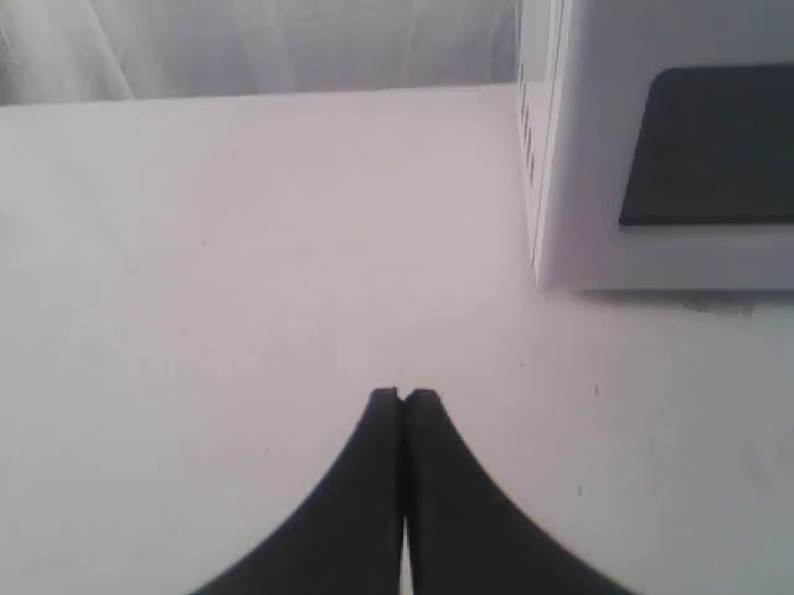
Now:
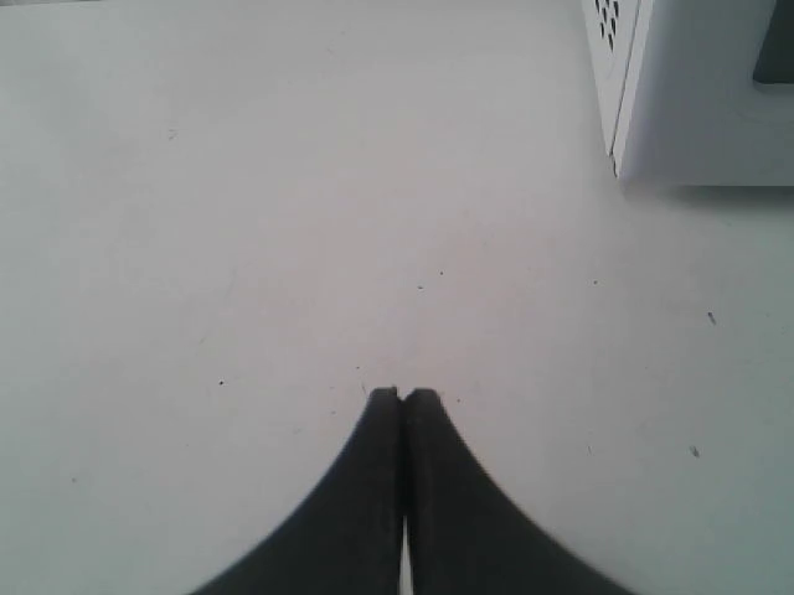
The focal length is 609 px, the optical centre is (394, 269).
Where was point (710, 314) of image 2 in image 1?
[596, 388]
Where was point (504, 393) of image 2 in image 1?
hidden
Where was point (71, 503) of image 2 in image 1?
[181, 542]
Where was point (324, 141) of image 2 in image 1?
[323, 251]
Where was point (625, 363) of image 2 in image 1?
[540, 430]
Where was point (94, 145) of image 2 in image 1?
[142, 256]
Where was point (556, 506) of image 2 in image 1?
hidden
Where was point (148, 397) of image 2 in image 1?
[220, 465]
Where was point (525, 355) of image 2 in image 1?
[474, 425]
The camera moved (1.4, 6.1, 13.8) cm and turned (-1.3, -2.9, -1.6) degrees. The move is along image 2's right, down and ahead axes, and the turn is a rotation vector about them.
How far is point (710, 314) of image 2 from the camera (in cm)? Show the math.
Match in image 1: (596, 388)
Lens distortion: small
With the camera's turn undone = (596, 388) rotated by (1.3, 2.9, 1.6) degrees = (627, 382)
Disparity in x = 627 - 710 = -83 px
Pixels from centre = 627 - 394 = 233 px
Depth = (focal length · move right - pixels from centre · move ahead) / disparity = (609 · 1.4 - 233 · 13.8) / (-83) = (852.6 - 3215.4) / (-83) = -2362.8 / (-83) = 28.5 cm
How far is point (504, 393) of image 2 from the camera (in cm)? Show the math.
Match in image 1: hidden, so can't triangulate
Depth ≈ 26.7 cm
